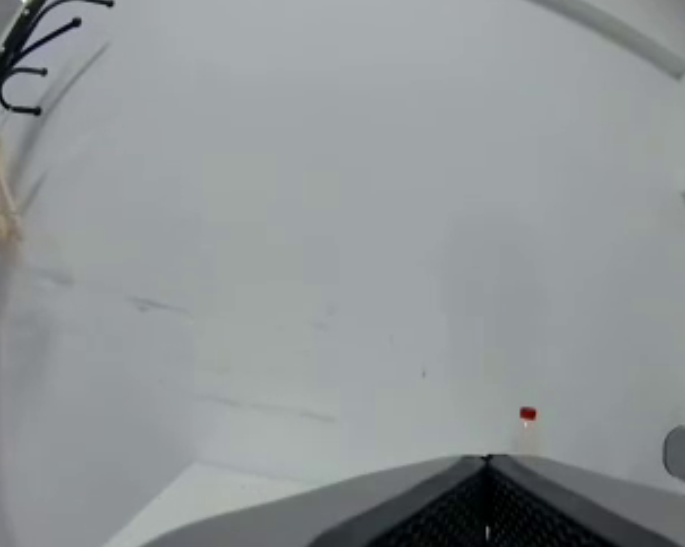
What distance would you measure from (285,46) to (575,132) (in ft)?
2.600

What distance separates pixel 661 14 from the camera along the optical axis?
0.696m

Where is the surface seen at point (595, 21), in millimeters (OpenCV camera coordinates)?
(738, -867, 754)

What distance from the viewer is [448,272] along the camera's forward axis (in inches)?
28.03

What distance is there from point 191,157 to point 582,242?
952 millimetres

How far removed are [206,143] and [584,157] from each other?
36.90 inches

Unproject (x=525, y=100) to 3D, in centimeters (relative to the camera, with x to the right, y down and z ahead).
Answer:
(44.5, -47.0, 74.9)

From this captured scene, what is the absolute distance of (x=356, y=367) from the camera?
709 millimetres

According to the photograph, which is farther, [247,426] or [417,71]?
[417,71]

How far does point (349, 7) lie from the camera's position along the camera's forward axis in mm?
827

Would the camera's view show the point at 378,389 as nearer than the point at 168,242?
Yes

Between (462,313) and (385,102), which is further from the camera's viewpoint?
(385,102)

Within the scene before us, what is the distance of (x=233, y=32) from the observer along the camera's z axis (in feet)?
2.766

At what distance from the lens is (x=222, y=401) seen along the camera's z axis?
0.729 m

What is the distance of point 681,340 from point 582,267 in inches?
16.36

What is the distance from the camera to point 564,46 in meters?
0.765

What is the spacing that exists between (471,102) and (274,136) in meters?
0.475

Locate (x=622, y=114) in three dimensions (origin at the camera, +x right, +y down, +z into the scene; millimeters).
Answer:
(784, -504, 721)

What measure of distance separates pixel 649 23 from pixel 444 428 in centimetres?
147.1

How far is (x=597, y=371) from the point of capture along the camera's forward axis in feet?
2.112

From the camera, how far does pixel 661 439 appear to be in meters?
0.592
